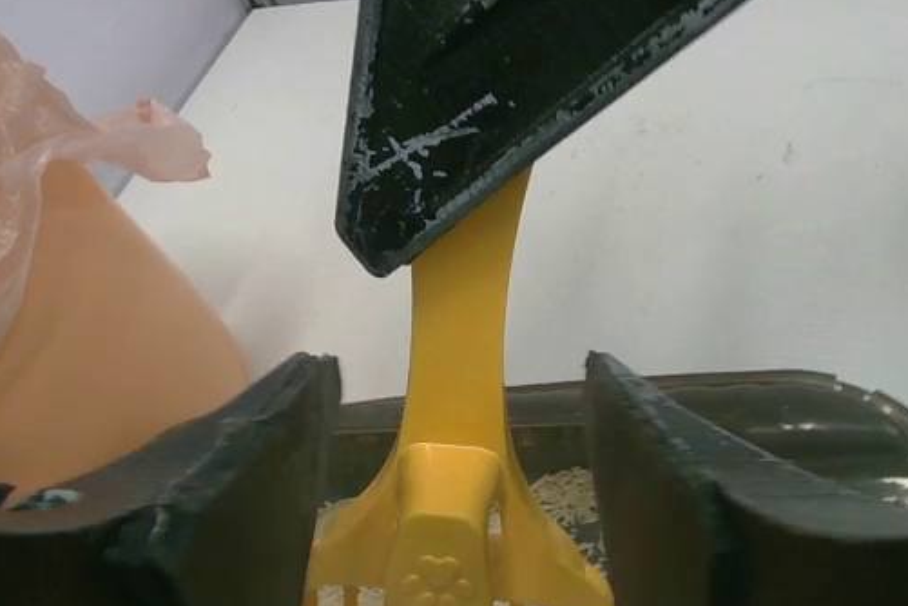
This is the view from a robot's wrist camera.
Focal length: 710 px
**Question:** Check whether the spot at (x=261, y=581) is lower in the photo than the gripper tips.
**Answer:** Yes.

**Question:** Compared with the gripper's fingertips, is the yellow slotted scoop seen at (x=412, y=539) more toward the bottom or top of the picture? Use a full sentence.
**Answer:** The yellow slotted scoop seen at (x=412, y=539) is nearer the bottom of the picture than the gripper's fingertips.

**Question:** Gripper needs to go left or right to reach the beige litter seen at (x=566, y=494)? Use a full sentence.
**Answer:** The beige litter seen at (x=566, y=494) lies to the gripper's right.

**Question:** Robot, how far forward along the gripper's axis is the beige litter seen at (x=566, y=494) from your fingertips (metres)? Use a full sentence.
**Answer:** Counting only the direction the gripper points, the beige litter seen at (x=566, y=494) is ahead of the jaw tips by 0.054 m.

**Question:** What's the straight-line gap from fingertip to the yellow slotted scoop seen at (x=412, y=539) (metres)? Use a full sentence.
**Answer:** The distance separating the yellow slotted scoop seen at (x=412, y=539) from the fingertips is 0.035 m.

